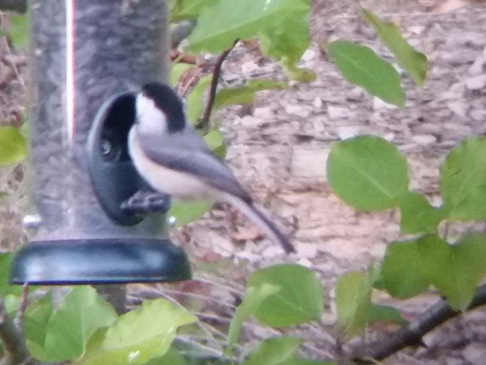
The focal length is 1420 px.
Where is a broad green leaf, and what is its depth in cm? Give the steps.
Position in the image: (257, 19)
Edge pixels: (195, 27), (308, 13)
Apparent size = √((308 - 195)² + (27 - 13)²) = 114 px
Physical size ≈ 6.1 cm
Distance from the camera = focal length · physical size / apparent size = 1420 · 6.1 / 114 = 76.0 cm
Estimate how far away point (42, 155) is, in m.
0.940
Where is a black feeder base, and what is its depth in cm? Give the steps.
Position in the image: (99, 263)
Edge pixels: (12, 264), (187, 261)
Apparent size = √((187 - 12)² + (264 - 261)²) = 175 px
Physical size ≈ 10.5 cm
Distance from the camera = focal length · physical size / apparent size = 1420 · 10.5 / 175 = 85.2 cm
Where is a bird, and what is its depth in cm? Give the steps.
Position in the image: (185, 159)
Edge pixels: (135, 109), (289, 252)
Apparent size = √((289 - 135)² + (252 - 109)²) = 210 px
Physical size ≈ 13.6 cm
Distance from the camera = focal length · physical size / apparent size = 1420 · 13.6 / 210 = 92.0 cm
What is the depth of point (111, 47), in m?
0.940
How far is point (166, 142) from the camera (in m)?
0.911
